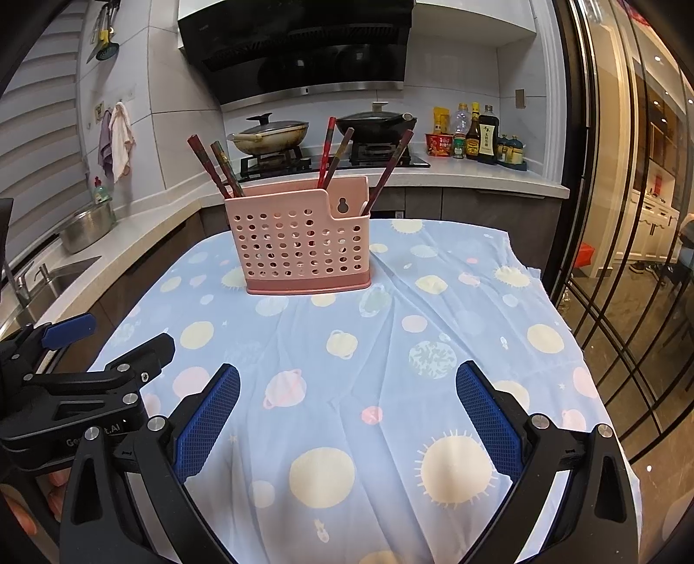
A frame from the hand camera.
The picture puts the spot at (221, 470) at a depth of one hundred seventy-three millimetres.
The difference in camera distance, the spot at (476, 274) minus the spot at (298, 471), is two hundred eight millimetres.
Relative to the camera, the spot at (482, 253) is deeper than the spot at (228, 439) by two hundred forty-three millimetres.
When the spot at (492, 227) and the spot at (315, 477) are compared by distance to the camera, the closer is the spot at (315, 477).
